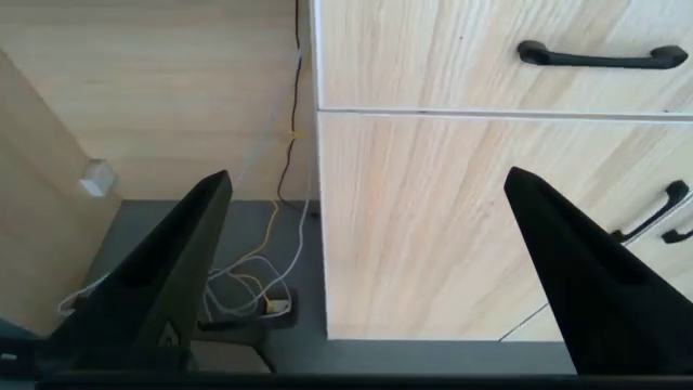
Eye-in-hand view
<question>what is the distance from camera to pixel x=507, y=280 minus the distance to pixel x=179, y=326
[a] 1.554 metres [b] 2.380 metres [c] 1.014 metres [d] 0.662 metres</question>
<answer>[d]</answer>
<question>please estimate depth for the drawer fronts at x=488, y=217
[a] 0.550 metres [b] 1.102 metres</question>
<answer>[a]</answer>
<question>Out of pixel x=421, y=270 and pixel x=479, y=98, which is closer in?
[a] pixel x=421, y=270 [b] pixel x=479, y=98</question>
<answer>[b]</answer>
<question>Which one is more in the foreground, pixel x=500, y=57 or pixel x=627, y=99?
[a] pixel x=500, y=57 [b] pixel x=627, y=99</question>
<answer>[a]</answer>
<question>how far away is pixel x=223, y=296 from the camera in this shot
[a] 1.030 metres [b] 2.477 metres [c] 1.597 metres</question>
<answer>[a]</answer>
